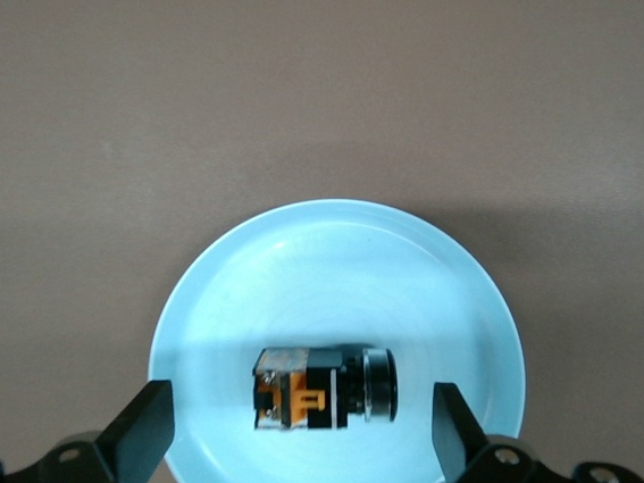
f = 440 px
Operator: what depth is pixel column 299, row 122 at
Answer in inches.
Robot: 9 inches.
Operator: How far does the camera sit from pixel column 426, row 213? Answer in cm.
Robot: Around 23 centimetres.
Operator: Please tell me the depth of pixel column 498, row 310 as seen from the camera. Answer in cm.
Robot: Depth: 22 centimetres.
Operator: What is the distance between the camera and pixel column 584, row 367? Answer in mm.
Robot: 232 millimetres or so.
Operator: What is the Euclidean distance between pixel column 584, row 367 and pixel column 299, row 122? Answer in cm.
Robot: About 20 centimetres, straight-line.
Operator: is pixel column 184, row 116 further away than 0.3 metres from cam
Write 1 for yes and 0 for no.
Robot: 0
